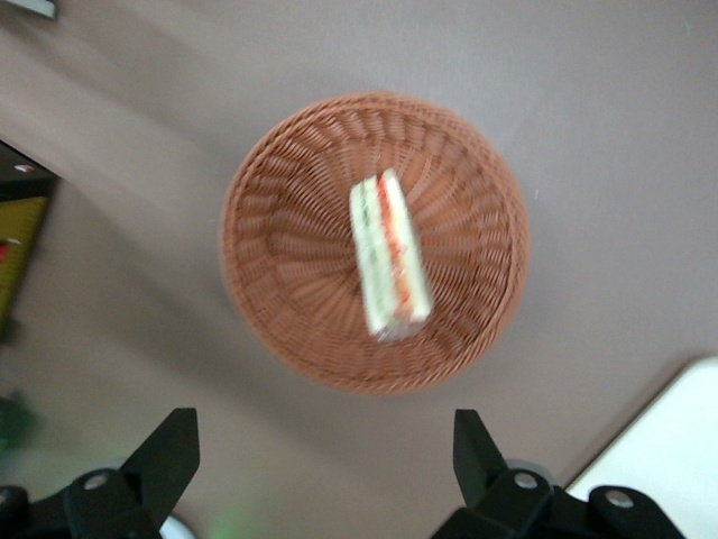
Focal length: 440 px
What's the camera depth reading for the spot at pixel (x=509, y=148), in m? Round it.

0.42 m.

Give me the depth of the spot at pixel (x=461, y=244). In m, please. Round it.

0.44 m.

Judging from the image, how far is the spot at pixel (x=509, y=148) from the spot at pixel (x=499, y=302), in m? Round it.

0.15 m.

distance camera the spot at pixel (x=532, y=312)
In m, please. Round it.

0.47 m.

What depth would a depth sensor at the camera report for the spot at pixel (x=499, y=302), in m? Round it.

0.42 m.

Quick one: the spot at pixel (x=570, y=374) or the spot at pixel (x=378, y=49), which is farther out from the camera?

The spot at pixel (x=570, y=374).

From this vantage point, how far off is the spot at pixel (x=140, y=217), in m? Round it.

0.49 m.

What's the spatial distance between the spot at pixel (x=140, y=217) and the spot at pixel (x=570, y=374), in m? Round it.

0.51 m.

